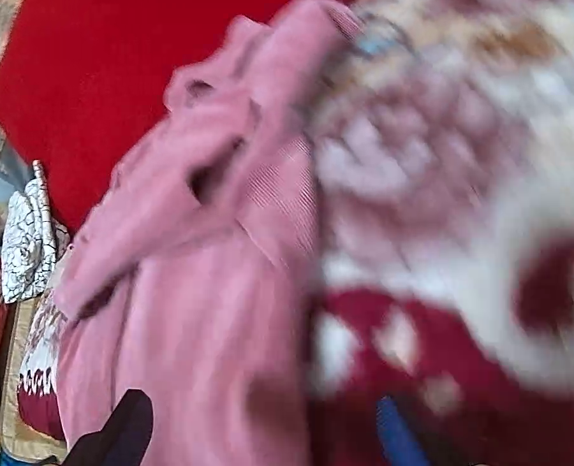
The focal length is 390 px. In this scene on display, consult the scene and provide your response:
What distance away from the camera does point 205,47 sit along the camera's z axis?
52.8cm

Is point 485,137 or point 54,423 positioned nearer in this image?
point 485,137

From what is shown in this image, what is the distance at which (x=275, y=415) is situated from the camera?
15.0 cm

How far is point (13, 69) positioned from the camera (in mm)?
768

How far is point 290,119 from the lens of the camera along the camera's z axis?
0.241m

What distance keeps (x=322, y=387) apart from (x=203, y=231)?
0.126 metres

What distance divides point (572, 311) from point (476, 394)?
4.3 cm

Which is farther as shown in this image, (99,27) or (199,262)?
(99,27)

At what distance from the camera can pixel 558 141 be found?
125mm

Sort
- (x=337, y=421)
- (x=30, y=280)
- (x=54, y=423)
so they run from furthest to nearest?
(x=30, y=280) > (x=54, y=423) > (x=337, y=421)

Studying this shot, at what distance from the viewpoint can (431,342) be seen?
0.132 meters

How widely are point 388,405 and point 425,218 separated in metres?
0.082

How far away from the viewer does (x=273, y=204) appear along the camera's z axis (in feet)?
0.663

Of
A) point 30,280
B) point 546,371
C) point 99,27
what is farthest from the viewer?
point 30,280

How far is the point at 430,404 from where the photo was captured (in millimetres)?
121

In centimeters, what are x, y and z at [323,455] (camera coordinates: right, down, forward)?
(1.7, 9.3, 14.6)

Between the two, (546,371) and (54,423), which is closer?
(546,371)

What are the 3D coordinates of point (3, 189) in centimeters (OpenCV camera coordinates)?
(-111.9, -22.0, 126.4)

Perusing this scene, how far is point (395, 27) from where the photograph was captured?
0.820 ft

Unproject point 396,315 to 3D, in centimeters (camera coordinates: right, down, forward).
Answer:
(4.3, 3.1, 14.7)

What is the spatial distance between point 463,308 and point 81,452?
5.01 inches

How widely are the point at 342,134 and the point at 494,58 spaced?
10.0 centimetres
